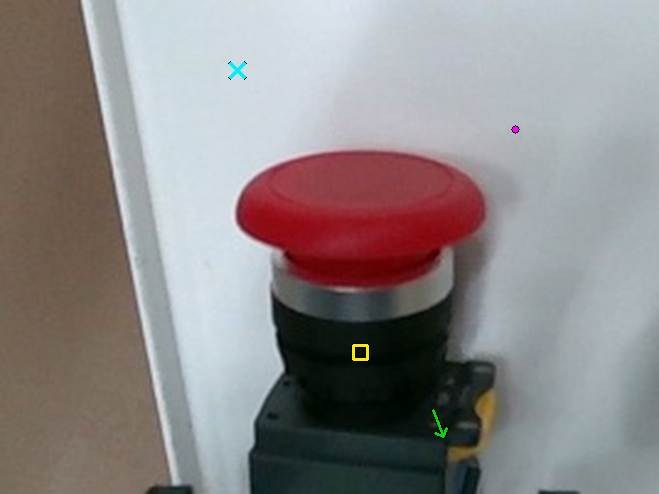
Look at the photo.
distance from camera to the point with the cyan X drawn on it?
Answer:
About 208 mm.
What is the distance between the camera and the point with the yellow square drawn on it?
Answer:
Around 183 mm.
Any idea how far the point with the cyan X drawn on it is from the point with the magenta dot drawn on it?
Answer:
About 62 mm apart.
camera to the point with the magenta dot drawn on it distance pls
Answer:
The point with the magenta dot drawn on it sits about 193 mm away.
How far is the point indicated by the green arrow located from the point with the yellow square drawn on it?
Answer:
Around 23 mm, point to point.
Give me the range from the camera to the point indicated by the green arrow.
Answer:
It's roughly 183 mm from the lens.
